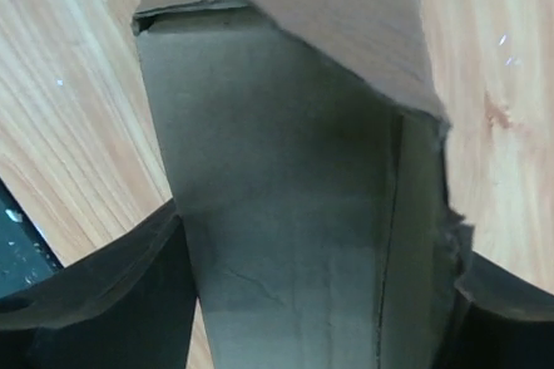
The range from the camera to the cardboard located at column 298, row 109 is 9.9 centimeters.
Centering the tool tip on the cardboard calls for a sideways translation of 0.8 centimeters right.
